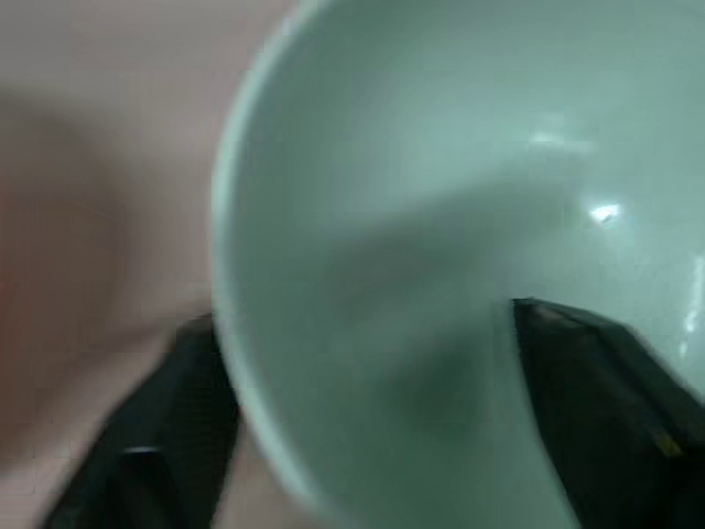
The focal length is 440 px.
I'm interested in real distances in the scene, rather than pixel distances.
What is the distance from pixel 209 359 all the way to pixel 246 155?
3.2 centimetres

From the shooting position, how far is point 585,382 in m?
0.068

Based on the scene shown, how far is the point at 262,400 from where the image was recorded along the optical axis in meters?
0.061

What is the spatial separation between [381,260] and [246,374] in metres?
0.049

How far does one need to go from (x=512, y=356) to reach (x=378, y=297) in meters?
0.034

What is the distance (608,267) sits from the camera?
0.116m

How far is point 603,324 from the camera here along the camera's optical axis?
7.5 centimetres

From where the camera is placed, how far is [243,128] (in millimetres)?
62

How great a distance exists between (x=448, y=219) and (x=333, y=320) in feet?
0.131

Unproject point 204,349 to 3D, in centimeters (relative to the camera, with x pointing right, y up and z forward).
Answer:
(-2.3, -1.4, 6.9)

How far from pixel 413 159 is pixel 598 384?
63 millimetres

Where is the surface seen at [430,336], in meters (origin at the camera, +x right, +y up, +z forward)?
(0.020, -0.017, 0.102)

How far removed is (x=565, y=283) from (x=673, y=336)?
0.104 ft

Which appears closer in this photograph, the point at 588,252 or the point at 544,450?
the point at 544,450

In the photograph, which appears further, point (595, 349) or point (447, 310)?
point (447, 310)

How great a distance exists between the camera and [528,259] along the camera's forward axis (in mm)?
114

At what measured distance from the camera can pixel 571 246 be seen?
0.381 feet

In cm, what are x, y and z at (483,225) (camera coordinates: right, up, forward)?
(3.5, 1.0, 11.2)

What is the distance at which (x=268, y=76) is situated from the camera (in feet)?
0.206

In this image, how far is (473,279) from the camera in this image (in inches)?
4.19

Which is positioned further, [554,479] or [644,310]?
[644,310]
